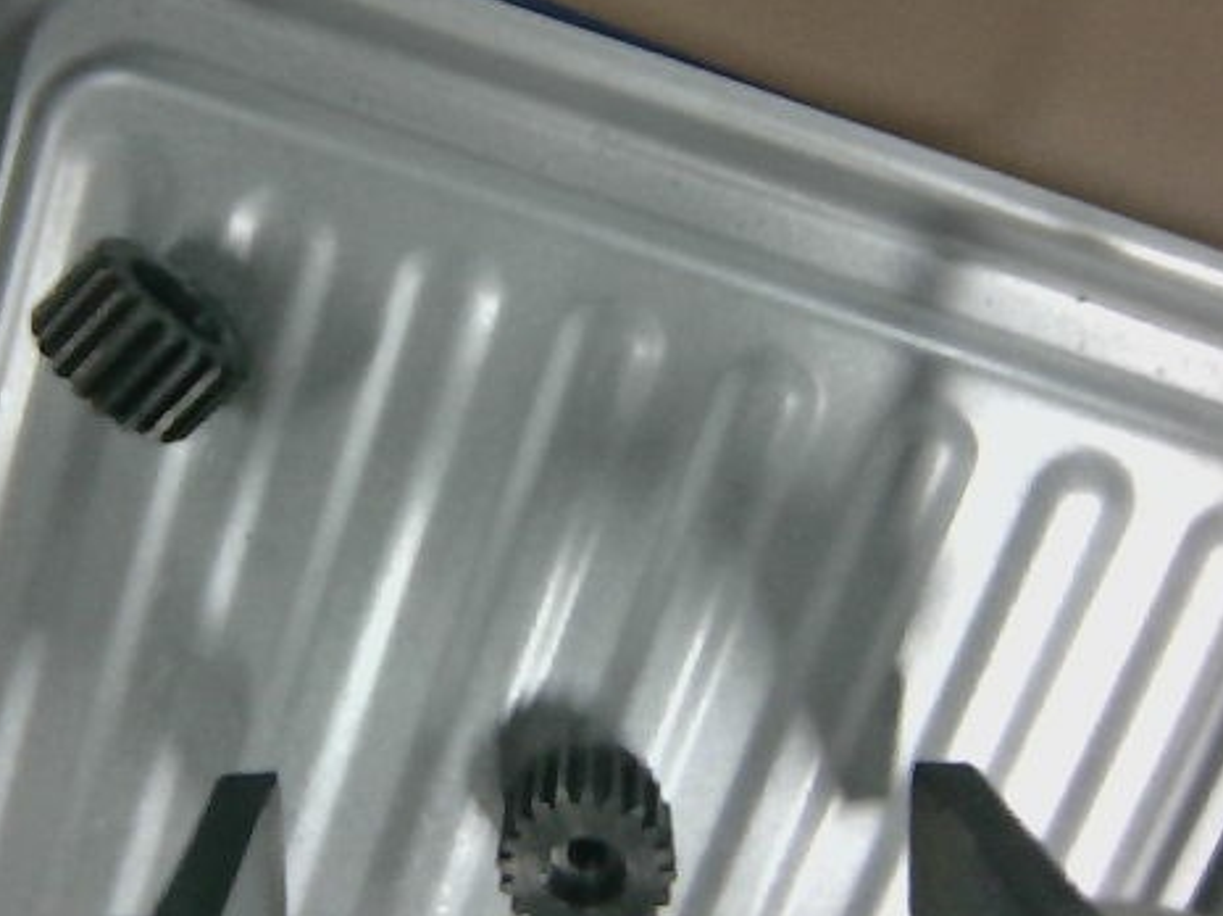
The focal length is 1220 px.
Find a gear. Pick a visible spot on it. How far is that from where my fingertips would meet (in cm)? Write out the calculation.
Where the fingertips would meet: pixel (589, 812), depth ≈ 16.0 cm
Gear: pixel (585, 838), depth ≈ 15.0 cm
Forward = object depth - fingertip depth = 15.0 - 16.0 = -1.0 cm
Right of the fingertips ≈ -0.1 cm
Down from the fingertips ≈ -0.1 cm
Total distance = √(forward² + right² + down²) = √((-1.0)² + (-0.1)² + (-0.1)²) = 1.0 cm
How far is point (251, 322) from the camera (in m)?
0.146
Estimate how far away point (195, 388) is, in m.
0.127
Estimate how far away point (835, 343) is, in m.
0.146
